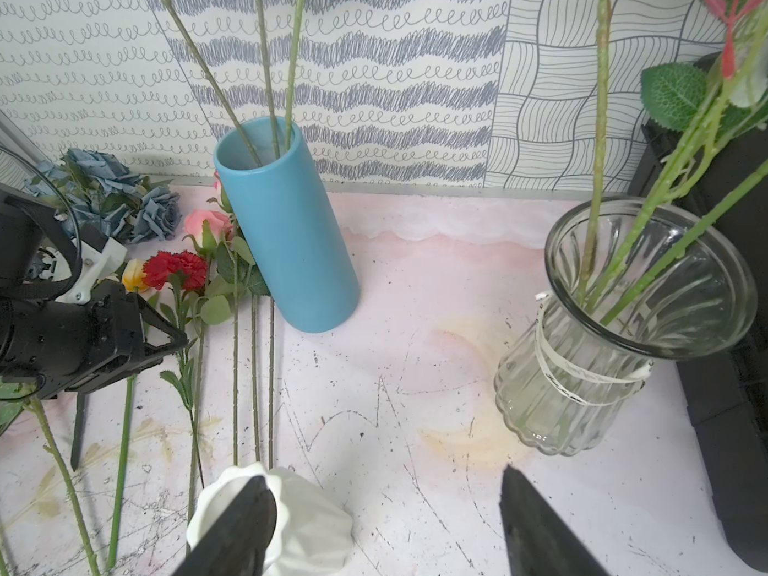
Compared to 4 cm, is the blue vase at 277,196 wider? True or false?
true
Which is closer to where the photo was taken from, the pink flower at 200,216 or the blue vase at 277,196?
the blue vase
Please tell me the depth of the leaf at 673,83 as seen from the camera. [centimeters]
20.3 cm
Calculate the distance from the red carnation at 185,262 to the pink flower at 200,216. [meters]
0.069 m
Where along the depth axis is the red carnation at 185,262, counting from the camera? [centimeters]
44.6 cm
